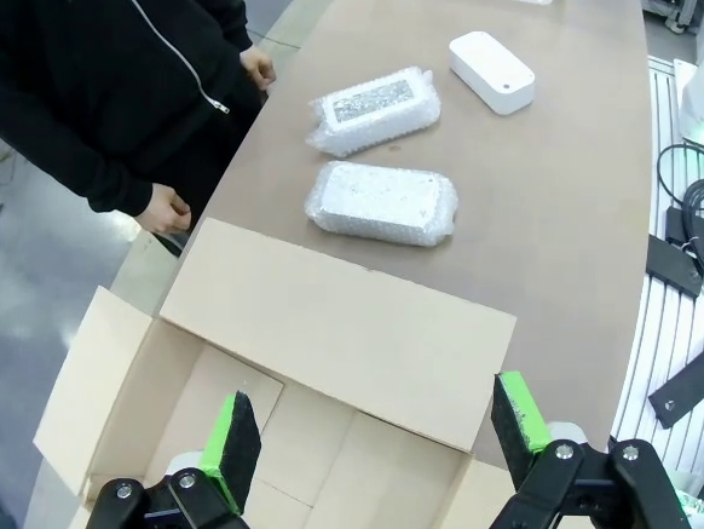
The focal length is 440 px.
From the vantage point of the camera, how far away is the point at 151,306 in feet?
5.499

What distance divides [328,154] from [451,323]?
1.101ft

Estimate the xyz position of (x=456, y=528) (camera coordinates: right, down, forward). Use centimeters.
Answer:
(8.7, 21.6, 30.8)

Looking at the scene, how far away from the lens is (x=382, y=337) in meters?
0.376

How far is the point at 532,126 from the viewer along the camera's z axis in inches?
21.69

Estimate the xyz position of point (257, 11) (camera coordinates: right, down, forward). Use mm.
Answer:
(-550, -1482, 2229)

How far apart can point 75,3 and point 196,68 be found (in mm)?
246

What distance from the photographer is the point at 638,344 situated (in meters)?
0.546

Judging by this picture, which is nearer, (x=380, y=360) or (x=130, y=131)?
(x=380, y=360)

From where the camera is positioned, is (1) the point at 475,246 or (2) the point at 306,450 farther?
(1) the point at 475,246

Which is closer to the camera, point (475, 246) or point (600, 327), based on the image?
point (600, 327)

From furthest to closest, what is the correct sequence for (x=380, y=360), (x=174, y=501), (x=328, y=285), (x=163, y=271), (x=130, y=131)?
(x=163, y=271), (x=130, y=131), (x=328, y=285), (x=380, y=360), (x=174, y=501)

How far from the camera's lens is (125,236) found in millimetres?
1884

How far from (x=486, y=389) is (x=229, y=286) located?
0.867ft

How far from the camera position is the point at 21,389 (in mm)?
1689

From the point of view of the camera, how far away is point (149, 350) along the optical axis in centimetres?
44.1

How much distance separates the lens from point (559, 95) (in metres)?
0.561

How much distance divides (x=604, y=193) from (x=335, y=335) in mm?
387

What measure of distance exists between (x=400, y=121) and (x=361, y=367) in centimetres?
34.4

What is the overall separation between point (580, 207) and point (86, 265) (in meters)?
2.106

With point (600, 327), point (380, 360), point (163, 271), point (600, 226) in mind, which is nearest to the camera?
point (380, 360)

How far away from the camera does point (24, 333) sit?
71.58 inches

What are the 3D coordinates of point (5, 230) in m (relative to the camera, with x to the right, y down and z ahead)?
(-2.230, -0.226, 2.187)
